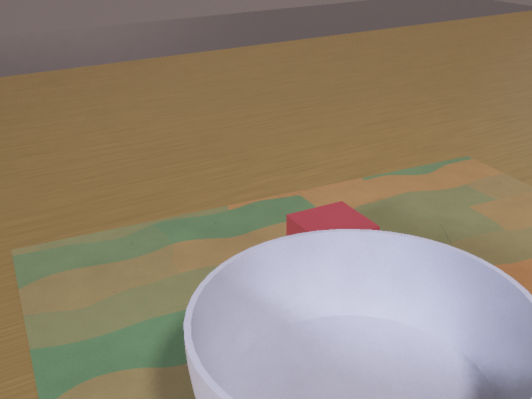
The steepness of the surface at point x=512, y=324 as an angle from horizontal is 85°.
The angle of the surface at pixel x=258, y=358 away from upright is 90°.
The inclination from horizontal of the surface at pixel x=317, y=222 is 0°.
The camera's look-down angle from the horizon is 25°.
